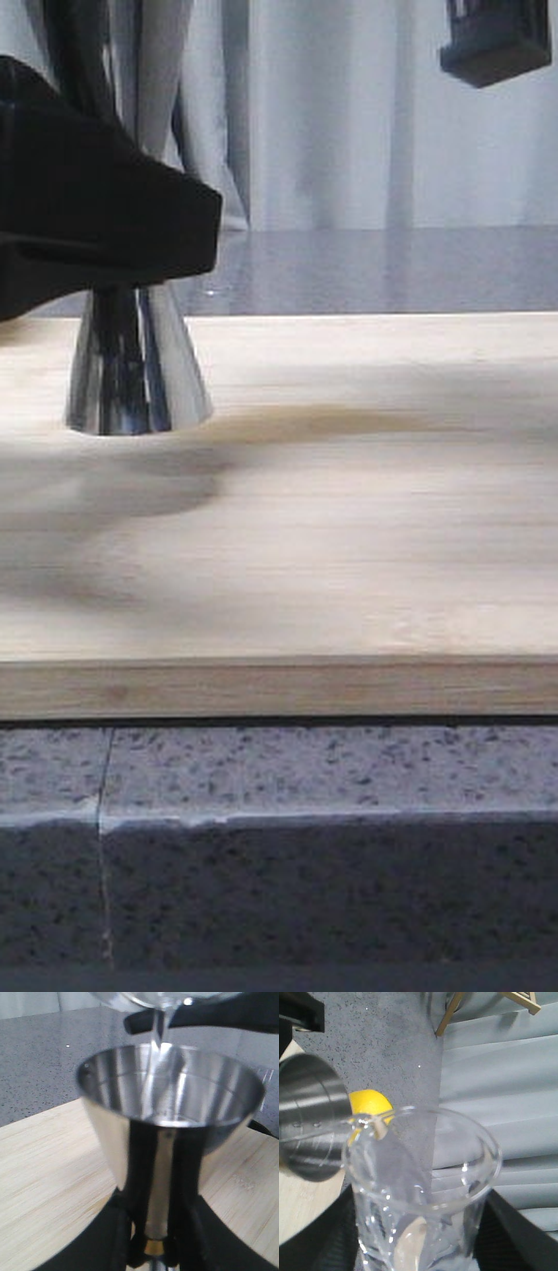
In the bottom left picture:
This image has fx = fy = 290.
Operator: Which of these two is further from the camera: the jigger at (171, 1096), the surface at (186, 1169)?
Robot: The jigger at (171, 1096).
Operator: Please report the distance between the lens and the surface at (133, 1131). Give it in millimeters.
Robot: 65 mm.
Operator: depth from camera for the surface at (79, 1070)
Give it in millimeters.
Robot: 90 mm.
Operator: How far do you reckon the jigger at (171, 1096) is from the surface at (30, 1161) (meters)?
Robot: 0.160 m.
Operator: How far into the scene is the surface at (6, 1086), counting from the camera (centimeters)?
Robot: 35.8 cm.
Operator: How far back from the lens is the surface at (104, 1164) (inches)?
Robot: 9.5 in.
